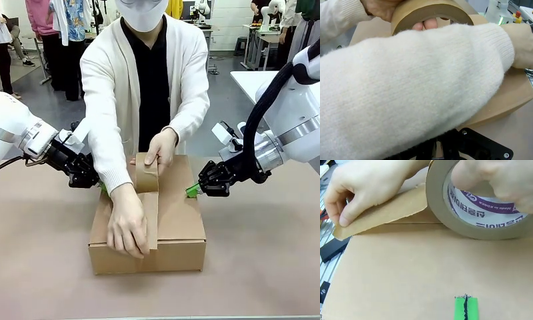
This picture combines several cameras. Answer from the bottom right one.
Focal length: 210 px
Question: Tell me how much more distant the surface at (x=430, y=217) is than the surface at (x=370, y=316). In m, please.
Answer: 0.067

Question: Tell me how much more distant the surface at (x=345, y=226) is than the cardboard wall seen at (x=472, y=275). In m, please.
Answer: 0.086

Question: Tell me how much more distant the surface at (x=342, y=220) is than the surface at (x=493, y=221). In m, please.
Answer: 0.061

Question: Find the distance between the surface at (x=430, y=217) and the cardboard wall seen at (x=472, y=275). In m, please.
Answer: 0.091

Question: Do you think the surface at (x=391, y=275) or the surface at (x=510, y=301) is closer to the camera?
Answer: surface at (x=510, y=301)

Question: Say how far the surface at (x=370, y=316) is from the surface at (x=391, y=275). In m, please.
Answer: 0.044

